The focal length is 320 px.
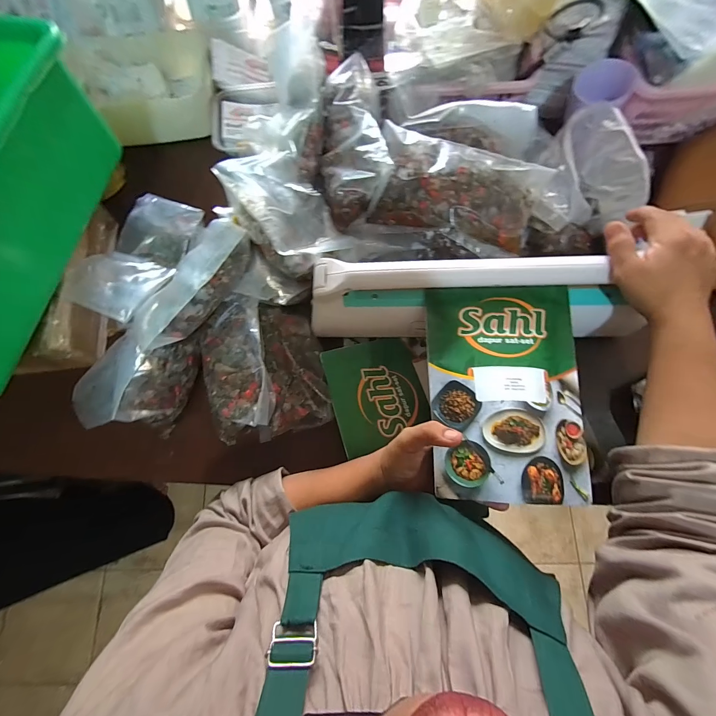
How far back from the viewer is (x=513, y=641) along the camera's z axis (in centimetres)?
21.4

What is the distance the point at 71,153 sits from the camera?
13.90 inches

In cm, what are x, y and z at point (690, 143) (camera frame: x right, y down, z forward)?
(48.1, -31.1, 46.5)

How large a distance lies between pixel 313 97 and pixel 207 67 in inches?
11.23

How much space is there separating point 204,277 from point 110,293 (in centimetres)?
13.0

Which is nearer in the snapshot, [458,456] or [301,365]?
[458,456]

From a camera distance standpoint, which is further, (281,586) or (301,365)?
(301,365)

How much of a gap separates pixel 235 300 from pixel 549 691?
17.21 inches

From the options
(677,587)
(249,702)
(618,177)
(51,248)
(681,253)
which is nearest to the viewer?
(249,702)

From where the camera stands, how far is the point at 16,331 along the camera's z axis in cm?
38.8

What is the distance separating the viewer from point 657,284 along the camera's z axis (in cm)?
29.9

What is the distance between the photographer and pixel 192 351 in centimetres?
40.6

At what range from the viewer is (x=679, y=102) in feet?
1.407

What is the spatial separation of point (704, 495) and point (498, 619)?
188mm

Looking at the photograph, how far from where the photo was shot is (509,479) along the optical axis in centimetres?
28.4

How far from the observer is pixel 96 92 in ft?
1.731

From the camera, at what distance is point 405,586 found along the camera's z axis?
9.59 inches

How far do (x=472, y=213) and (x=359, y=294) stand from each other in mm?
155

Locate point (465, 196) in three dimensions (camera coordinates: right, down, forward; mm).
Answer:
(122, -183, 365)

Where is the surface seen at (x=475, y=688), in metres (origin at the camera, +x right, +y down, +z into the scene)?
(0.066, 0.184, 0.179)

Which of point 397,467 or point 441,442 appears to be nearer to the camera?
point 441,442

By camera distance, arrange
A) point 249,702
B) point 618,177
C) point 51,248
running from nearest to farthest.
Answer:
point 249,702
point 618,177
point 51,248

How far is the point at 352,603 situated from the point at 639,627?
198 millimetres
